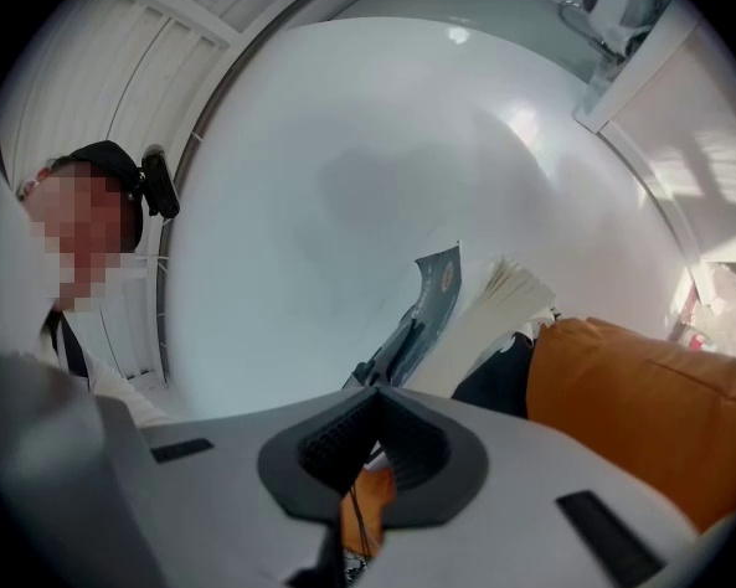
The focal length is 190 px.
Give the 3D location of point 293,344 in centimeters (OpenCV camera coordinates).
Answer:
(-22.7, 15.2, 54.2)

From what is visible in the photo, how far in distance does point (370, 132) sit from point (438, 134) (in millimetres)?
167

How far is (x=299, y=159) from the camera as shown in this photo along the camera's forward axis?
45.9 cm

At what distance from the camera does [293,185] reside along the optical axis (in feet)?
1.56

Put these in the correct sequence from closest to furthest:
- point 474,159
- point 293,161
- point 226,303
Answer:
point 474,159 < point 293,161 < point 226,303

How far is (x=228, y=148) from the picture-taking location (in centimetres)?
53.7

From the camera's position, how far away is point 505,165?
296mm

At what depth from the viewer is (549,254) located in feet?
0.95

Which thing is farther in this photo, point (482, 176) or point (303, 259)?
point (303, 259)

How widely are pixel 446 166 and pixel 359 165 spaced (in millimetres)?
203

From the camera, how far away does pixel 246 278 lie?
0.58 metres

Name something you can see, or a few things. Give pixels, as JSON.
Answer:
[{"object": "book", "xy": [443, 285]}]

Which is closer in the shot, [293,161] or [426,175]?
[426,175]

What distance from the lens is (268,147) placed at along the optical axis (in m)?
0.49

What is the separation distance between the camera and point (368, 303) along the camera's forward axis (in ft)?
1.44

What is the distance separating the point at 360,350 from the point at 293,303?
0.765ft

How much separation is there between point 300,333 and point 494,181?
24.15 inches

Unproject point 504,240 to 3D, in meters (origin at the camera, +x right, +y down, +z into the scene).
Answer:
(0.277, -0.111, 0.321)
